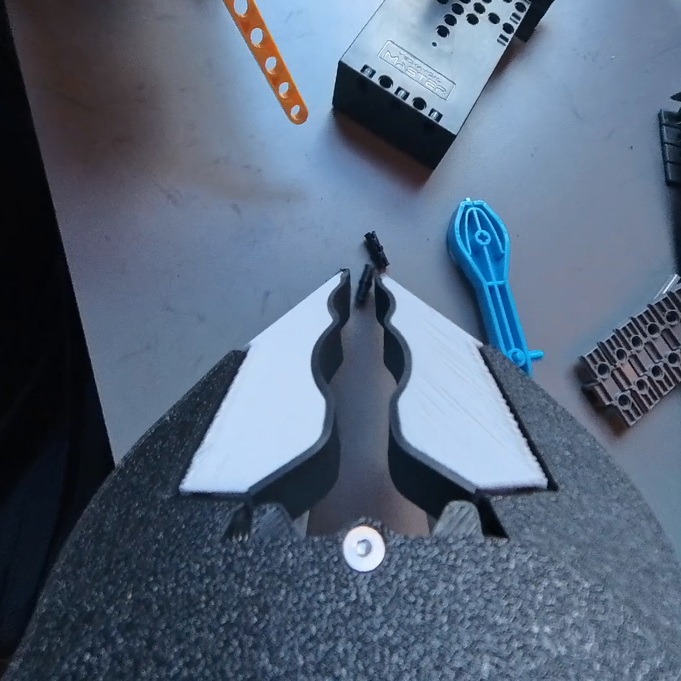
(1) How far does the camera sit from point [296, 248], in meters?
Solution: approximately 0.153 meters
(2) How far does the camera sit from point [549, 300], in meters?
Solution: approximately 0.166 meters
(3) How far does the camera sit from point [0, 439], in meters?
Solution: approximately 0.178 meters
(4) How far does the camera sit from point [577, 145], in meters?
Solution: approximately 0.180 meters
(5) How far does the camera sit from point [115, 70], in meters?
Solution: approximately 0.151 meters
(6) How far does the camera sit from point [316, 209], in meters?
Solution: approximately 0.156 meters
